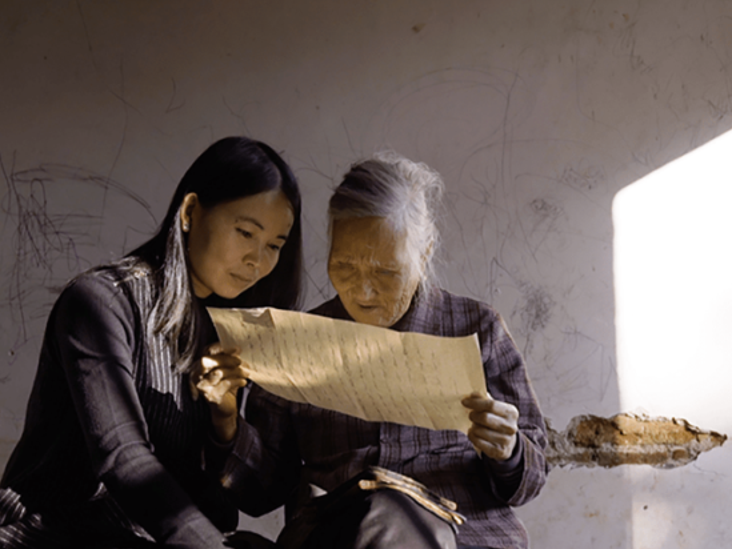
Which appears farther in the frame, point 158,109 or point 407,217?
point 158,109

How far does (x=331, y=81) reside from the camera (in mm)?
2462

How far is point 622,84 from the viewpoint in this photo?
2.39m

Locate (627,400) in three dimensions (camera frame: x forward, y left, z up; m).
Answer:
(2.37, -0.73, -0.35)

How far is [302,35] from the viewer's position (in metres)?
2.47

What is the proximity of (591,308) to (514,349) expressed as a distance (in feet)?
2.45

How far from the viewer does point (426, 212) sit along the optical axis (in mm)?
1786

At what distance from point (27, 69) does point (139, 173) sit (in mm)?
416

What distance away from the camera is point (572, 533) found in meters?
2.37

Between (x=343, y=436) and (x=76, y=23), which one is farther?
(x=76, y=23)

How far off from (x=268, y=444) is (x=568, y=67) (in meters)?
1.36

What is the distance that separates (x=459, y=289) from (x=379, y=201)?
31.9 inches

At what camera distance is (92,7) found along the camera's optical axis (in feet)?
8.26

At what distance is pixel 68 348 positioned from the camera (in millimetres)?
1440

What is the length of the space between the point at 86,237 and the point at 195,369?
1.07 m

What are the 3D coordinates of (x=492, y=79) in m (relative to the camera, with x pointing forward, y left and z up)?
(2.43, -0.36, 0.55)

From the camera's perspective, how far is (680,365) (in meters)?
2.36

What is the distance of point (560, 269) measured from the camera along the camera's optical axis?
2401 millimetres

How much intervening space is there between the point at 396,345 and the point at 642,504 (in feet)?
4.36

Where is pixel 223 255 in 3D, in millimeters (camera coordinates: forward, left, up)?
(1631, 253, 35)

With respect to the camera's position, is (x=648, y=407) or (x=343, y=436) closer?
(x=343, y=436)
